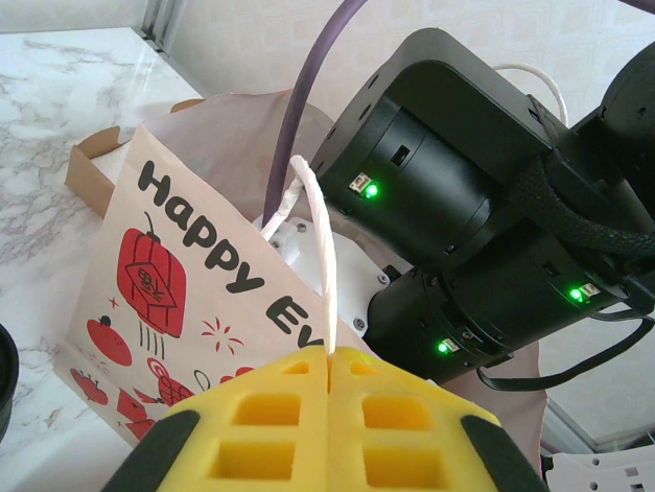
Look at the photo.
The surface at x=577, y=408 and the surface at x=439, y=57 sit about 73.7 centimetres from each other.
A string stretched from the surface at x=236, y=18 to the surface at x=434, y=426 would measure 69.2 centimetres.
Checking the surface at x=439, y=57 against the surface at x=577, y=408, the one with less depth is the surface at x=439, y=57.
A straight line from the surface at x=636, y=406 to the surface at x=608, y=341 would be 12.6 centimetres long.
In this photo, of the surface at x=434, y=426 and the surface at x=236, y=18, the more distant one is the surface at x=236, y=18.
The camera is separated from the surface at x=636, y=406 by 61.5 centimetres.
